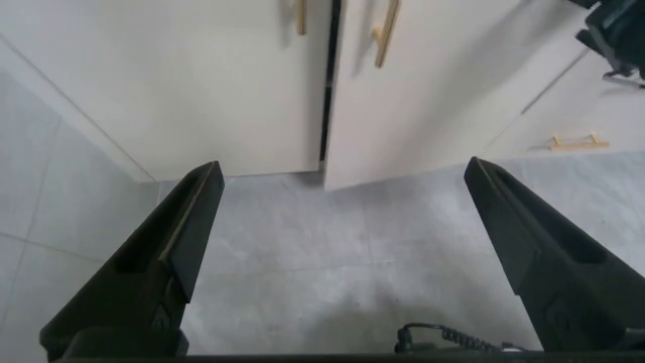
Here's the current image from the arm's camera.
Seen from the camera, the spot at <38, 149> lies at a depth of 49 centimetres.
The distance from the camera to the spot at <151, 192> comes out to 83 centimetres.
Looking at the spot at <391, 16> and the spot at <286, 154>, what sits nearer the lens is the spot at <391, 16>.
From the spot at <14, 195> to the spot at <391, 16> it is 54 centimetres.
In terms of distance to the camera, between the spot at <246, 145> and the spot at <50, 48> the larger belongs to the spot at <246, 145>.
